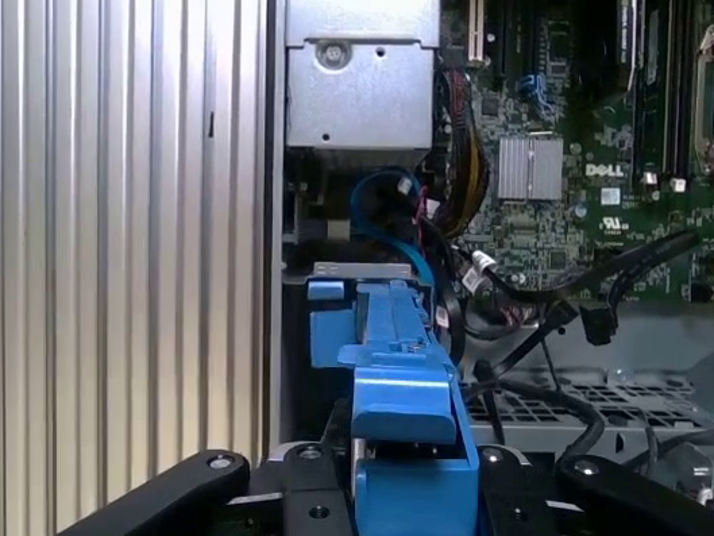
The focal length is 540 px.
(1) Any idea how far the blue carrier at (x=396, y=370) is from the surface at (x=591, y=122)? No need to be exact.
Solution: About 0.32 m apart.
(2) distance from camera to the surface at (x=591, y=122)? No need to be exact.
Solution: 0.37 m or so.
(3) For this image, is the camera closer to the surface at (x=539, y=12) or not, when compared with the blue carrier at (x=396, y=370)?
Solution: No
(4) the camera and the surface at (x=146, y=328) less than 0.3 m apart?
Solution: No
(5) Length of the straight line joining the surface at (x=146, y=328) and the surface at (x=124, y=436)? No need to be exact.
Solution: My estimate is 0.09 m.
